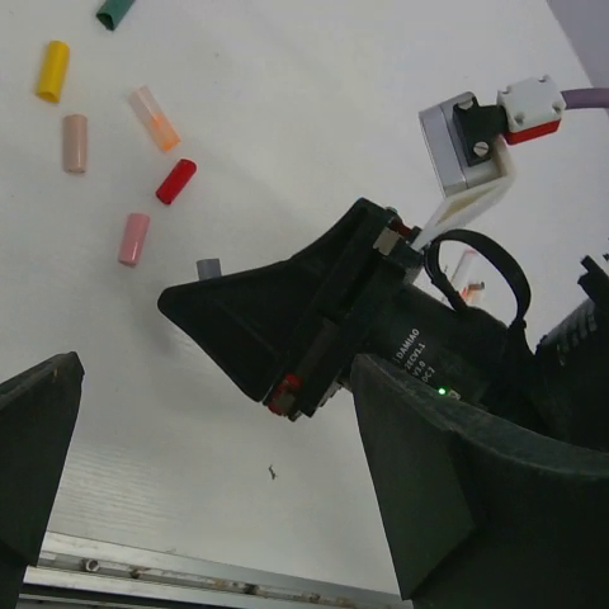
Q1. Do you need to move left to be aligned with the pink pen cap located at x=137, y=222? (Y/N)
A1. Y.

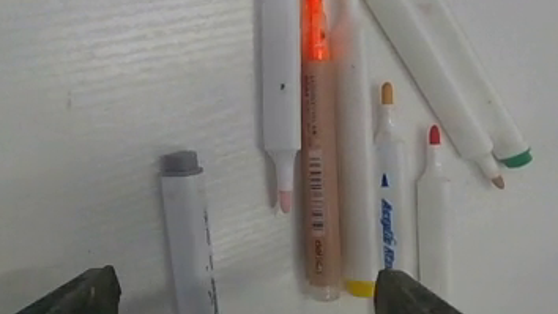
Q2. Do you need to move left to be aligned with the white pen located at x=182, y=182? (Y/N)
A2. Y.

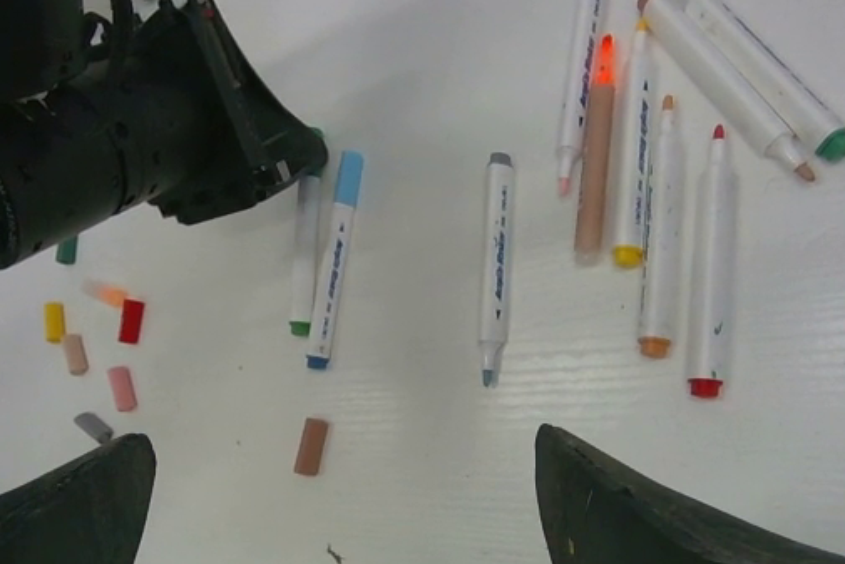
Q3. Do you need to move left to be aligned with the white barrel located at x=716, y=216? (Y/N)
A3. N.

